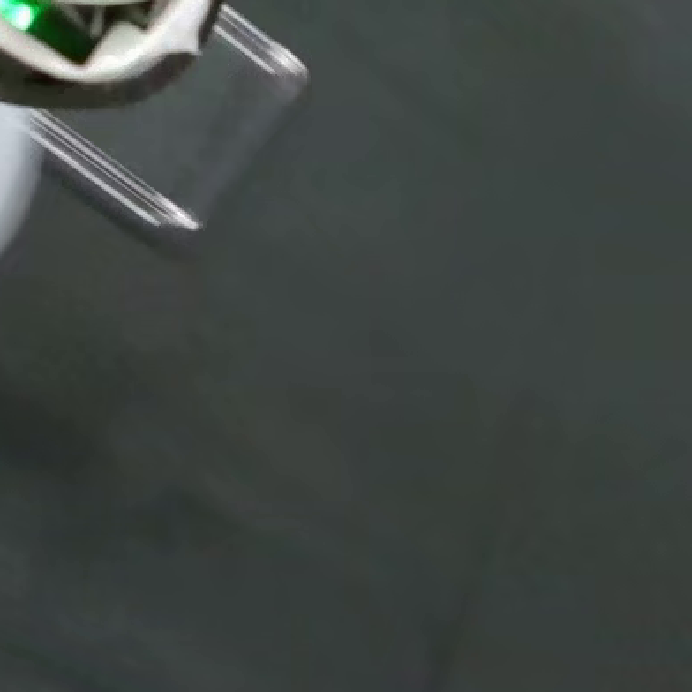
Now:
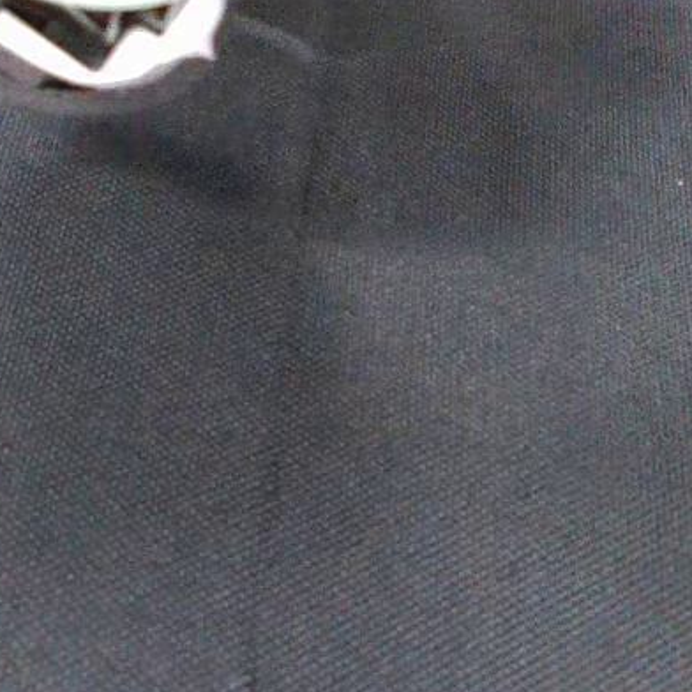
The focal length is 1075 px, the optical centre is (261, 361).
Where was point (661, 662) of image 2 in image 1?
out of view
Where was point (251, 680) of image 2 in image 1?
out of view
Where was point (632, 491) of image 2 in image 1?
out of view
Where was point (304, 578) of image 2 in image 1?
out of view
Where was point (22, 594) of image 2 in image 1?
out of view
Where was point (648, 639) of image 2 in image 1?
out of view
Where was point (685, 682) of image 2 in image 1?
out of view
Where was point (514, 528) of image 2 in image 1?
out of view
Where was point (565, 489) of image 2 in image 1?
out of view
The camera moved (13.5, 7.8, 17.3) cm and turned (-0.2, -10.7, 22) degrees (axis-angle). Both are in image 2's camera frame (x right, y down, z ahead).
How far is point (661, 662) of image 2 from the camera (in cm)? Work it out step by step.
Match in image 1: out of view, so can't triangulate
Estimated depth ~ 10.5 cm
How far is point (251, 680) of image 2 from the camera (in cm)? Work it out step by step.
Match in image 1: out of view, so can't triangulate
Estimated depth ~ 10.0 cm
